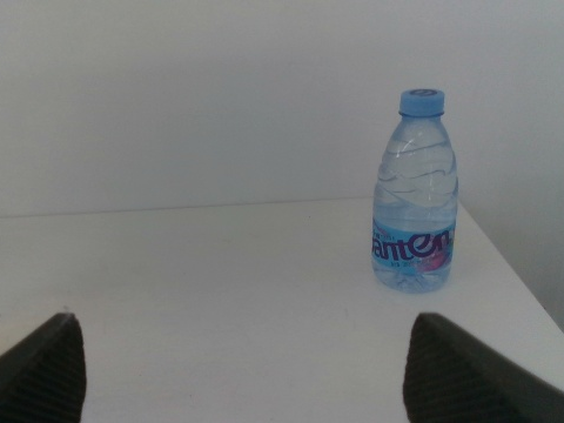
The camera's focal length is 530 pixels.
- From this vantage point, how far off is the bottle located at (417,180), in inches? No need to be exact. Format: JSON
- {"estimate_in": 16}
